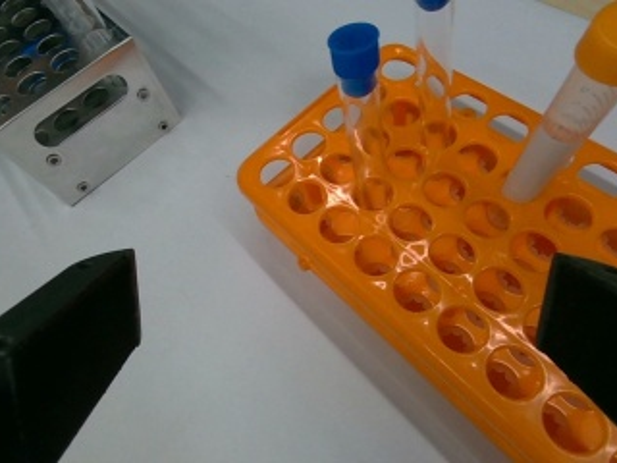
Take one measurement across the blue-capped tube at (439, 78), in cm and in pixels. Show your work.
Actual size ~ 1.5 cm
Edges: (417, 78), (452, 78)
Size in the image = 452 - 417 = 35 px
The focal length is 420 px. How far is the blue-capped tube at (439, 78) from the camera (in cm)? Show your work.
Depth = focal length * actual size / size in the image = 420 * 1.5 / 35 = 18.0 cm
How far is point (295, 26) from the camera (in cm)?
33.6
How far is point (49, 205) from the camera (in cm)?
30.1
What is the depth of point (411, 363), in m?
0.188
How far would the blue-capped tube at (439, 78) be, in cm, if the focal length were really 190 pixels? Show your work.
Depth = focal length * actual size / size in the image = 190 * 1.5 / 35 = 8.1 cm
